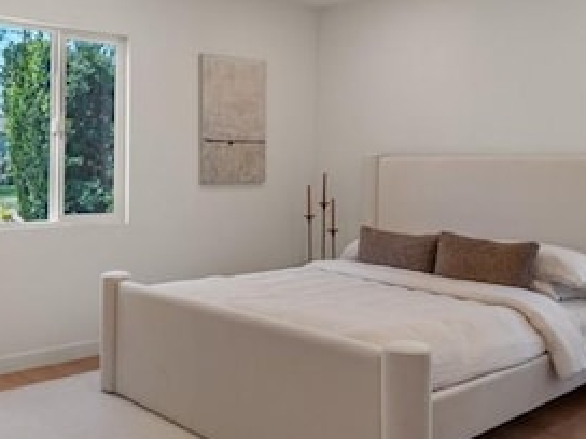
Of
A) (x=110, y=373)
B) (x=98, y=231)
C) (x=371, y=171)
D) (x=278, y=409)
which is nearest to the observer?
(x=278, y=409)

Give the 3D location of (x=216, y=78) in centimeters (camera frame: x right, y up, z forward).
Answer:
(-60, 108, 486)

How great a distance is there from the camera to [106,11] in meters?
4.18

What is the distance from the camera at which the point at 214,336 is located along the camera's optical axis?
3005 mm

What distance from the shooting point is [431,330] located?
2.90 meters

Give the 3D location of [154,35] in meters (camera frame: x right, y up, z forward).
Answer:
(-1.00, 1.32, 4.47)

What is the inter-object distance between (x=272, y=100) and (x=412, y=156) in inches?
49.0

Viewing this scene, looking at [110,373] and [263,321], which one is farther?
[110,373]

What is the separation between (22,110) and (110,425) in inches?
79.7

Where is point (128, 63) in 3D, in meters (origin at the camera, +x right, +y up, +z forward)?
(-1.15, 1.09, 4.36)

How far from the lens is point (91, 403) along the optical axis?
3.46 m

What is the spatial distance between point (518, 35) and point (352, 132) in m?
1.53

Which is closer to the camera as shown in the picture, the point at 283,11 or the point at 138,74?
the point at 138,74

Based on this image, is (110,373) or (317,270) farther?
(317,270)

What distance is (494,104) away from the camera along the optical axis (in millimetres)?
4564

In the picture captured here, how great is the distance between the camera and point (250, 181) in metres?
5.21

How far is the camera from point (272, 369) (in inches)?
109

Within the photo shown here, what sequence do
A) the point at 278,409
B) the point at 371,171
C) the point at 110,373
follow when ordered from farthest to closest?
the point at 371,171, the point at 110,373, the point at 278,409

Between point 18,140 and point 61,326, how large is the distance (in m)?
1.22

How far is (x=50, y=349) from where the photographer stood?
161 inches

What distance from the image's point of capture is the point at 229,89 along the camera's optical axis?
496 cm

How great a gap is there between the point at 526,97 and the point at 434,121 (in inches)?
28.0

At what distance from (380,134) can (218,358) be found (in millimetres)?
2802
